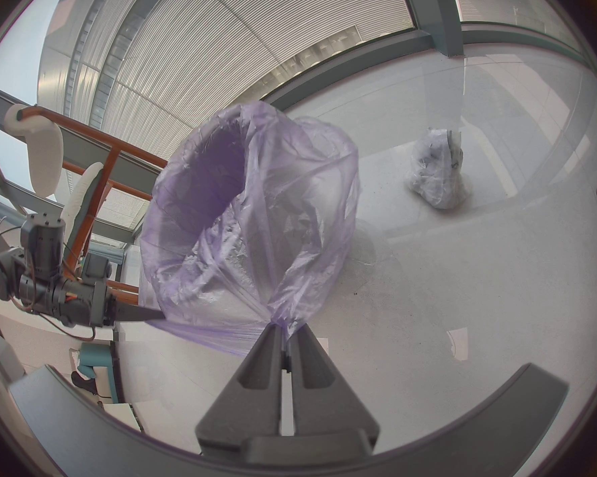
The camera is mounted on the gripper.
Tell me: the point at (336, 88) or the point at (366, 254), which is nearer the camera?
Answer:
the point at (366, 254)
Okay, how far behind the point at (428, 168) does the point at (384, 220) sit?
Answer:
0.074 m
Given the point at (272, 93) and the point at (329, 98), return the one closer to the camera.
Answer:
the point at (329, 98)
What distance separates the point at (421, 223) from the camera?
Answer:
0.246 m
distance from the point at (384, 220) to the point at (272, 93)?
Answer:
0.619 m
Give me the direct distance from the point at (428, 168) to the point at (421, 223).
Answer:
0.086 m
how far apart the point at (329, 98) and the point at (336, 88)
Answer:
0.054 m
